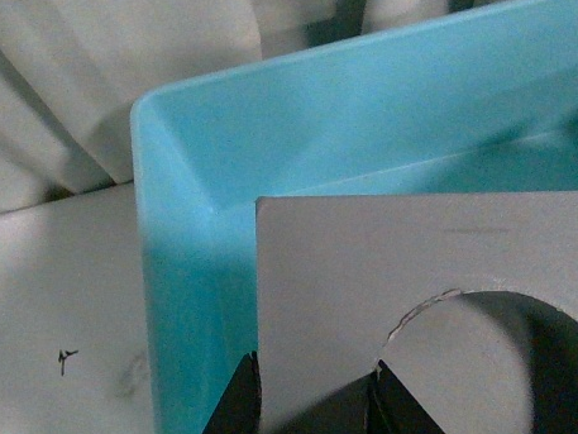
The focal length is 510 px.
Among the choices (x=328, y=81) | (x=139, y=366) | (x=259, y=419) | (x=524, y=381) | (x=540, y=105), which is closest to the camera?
(x=259, y=419)

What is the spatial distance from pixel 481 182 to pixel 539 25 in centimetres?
9.3

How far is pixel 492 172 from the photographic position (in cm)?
31.3

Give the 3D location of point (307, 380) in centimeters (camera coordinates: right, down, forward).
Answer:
(0.3, 2.9, 8.8)

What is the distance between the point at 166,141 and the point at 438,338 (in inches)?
7.09

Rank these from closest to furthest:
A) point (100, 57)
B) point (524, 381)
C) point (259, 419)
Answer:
point (259, 419)
point (524, 381)
point (100, 57)

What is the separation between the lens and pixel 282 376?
88 millimetres

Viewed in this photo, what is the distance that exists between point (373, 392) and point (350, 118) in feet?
0.67

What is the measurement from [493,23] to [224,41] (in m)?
0.12

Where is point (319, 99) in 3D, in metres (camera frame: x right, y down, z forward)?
(0.015, -0.058, 0.257)

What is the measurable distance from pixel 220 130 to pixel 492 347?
0.19m

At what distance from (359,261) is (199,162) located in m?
0.20

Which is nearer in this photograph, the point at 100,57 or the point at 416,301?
the point at 416,301

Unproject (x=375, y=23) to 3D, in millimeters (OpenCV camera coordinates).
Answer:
(40, -90, 245)

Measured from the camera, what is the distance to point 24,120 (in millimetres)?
258

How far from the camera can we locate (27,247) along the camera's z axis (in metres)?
0.32

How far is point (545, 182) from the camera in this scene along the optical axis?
0.31m

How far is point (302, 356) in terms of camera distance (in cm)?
8.9

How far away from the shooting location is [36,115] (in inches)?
10.12

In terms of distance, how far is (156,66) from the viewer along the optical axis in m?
0.23

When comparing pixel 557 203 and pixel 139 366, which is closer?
pixel 557 203

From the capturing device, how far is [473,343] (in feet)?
0.35
